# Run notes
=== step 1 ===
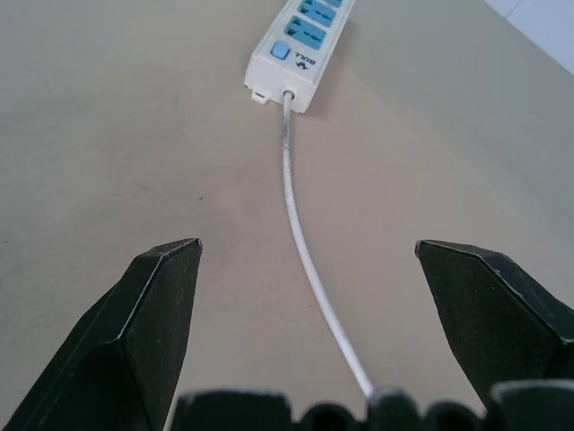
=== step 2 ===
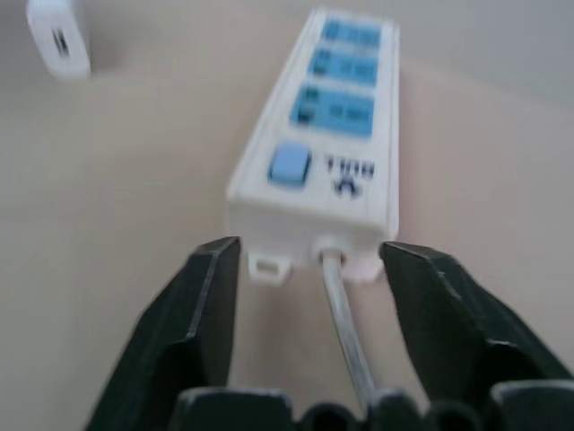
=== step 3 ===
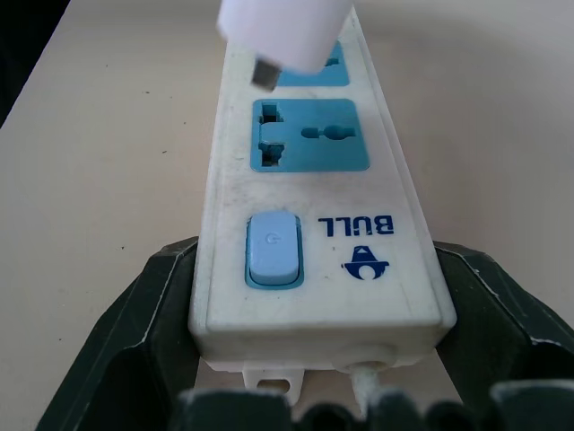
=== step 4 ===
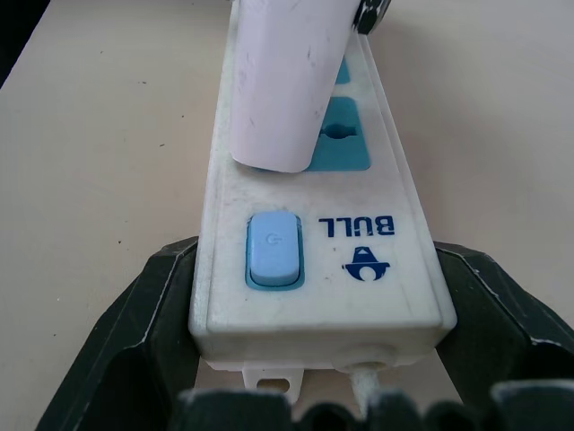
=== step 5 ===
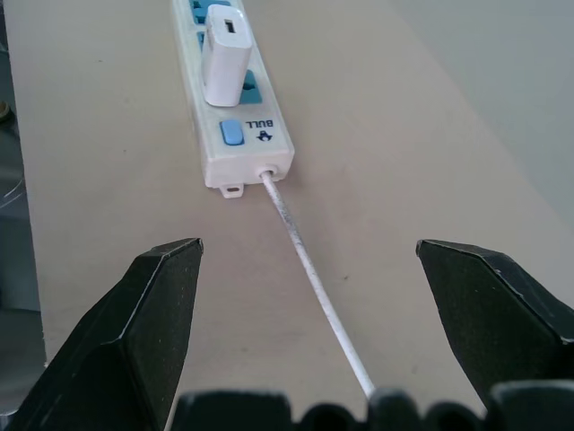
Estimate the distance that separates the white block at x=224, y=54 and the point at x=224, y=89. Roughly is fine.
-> 24 mm
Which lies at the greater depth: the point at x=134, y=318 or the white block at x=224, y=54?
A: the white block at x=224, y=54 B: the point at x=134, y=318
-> A
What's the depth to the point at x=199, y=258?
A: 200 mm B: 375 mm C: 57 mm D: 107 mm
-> D
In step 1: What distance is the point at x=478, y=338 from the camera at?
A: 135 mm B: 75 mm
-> B
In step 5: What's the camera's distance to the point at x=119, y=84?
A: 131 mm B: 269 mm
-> B
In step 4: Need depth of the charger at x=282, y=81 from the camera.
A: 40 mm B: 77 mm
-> B
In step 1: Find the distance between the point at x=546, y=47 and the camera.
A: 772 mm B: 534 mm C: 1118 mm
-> B
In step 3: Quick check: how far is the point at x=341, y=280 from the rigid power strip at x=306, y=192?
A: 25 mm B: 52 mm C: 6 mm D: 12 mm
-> A
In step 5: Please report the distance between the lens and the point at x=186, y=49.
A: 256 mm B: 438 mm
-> A
